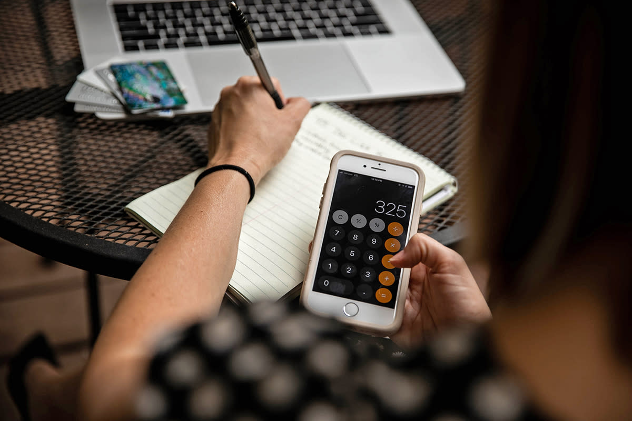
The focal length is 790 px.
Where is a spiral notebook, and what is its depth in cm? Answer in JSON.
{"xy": [292, 202], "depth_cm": 67.2}
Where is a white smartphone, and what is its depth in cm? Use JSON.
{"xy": [363, 241], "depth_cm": 62.6}
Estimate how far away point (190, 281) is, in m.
0.549
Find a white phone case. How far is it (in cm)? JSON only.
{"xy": [321, 236], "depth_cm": 62.5}
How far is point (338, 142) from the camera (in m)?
0.728
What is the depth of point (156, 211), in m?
0.653
